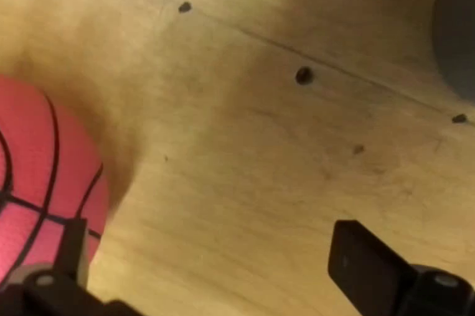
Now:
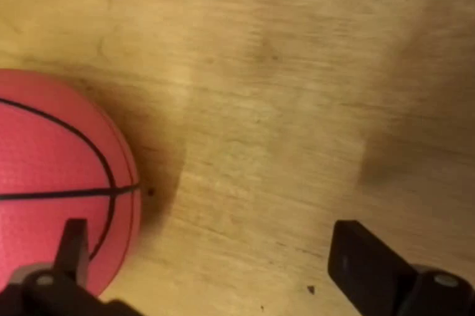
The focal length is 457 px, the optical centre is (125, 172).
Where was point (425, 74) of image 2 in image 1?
[130, 98]
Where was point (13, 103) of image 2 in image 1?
moved
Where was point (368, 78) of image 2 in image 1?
[95, 94]
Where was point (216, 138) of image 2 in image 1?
out of view
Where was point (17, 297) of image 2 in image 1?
on the gripper
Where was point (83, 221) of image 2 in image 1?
on the gripper
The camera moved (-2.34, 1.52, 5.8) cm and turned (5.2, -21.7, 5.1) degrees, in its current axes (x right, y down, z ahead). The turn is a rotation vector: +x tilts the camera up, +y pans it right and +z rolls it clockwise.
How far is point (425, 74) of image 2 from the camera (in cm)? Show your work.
Same point in image 1: (130, 98)
Lens distortion: small
Corrected for the turn = (130, 98) rotated by (-5.2, 21.7, -5.1) degrees = (306, 128)
Shift in x = 306 - 425 = -119 px
Pixels from centre = 306 - 125 = 181 px
Depth = (focal length * move right - pixels from centre * move ahead) / shift = (457 * (-2.34) - 181 * 5.8) / (-119) = (-1069.38 - 1049.8) / (-119) = -2119.18 / (-119) = 17.8 cm
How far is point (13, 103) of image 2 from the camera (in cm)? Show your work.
Same point in image 1: it moved, so can't triangulate
Depth by eye: about 18.8 cm
